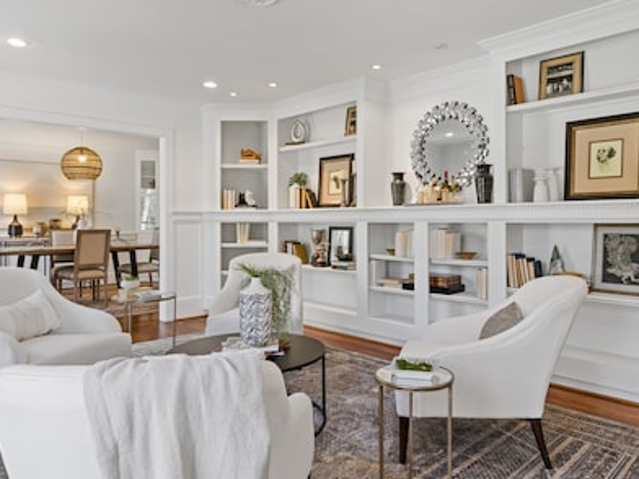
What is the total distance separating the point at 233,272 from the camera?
4.13 m

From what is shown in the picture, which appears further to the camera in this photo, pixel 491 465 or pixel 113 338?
pixel 113 338

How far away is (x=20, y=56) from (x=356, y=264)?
340cm

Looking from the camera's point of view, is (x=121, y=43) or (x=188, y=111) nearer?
(x=121, y=43)

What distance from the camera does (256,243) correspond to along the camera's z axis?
5.95m

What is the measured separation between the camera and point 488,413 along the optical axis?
2275mm

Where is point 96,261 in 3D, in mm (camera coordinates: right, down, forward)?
(-2709, 262, 6327)

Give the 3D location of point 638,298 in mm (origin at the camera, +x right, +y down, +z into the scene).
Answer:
(2028, 377, 3003)

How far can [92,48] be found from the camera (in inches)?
157

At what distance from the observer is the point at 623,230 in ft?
10.5

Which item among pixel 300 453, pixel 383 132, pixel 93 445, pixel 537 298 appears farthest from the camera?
pixel 383 132

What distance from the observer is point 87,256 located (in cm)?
620

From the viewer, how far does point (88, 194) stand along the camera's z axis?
370 inches

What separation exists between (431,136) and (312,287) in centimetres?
233

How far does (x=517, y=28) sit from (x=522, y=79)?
42 centimetres

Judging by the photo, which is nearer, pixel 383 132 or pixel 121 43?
pixel 121 43

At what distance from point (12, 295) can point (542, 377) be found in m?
3.13

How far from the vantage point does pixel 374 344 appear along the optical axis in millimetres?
4679

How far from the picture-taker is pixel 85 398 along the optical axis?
117 cm

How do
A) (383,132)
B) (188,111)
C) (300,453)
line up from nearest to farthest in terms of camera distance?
(300,453), (383,132), (188,111)

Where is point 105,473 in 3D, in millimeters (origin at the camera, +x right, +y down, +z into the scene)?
(-484, 533, 1187)

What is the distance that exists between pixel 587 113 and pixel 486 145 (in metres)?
0.83

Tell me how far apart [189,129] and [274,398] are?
514cm
